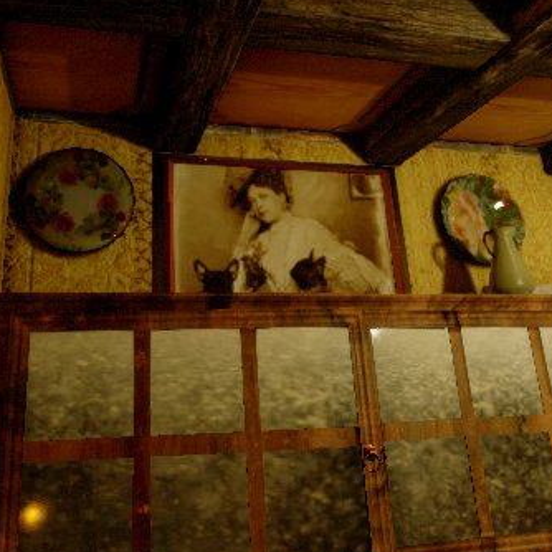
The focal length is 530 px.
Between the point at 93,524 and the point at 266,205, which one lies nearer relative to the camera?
the point at 93,524

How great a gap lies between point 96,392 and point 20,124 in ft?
3.44

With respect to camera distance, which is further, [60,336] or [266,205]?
[266,205]

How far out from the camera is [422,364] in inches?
59.0

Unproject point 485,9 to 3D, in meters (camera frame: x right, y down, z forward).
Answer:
(0.53, -0.70, 1.40)

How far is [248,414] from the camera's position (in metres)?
1.27

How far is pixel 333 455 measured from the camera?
51.3 inches

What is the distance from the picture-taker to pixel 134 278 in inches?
68.1

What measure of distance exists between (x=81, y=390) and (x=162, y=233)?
726mm

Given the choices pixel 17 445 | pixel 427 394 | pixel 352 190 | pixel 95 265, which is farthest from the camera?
pixel 352 190

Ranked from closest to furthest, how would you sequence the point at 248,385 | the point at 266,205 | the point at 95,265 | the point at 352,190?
the point at 248,385, the point at 95,265, the point at 266,205, the point at 352,190

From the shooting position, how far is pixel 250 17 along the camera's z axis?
1.18 metres

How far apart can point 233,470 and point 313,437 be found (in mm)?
201

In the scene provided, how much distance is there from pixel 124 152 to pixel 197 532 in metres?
1.22

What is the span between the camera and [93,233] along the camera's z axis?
1689mm

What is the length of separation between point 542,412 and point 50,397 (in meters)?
1.30

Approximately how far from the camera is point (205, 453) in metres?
1.22

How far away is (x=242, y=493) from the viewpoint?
48.5 inches

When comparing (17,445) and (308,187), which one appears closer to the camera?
(17,445)

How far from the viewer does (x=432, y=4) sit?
1344 millimetres

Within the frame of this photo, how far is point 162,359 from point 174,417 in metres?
0.13

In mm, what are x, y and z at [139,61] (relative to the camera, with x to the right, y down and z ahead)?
(-413, -646, 1503)

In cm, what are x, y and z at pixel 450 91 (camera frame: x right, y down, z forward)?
(52, -56, 164)
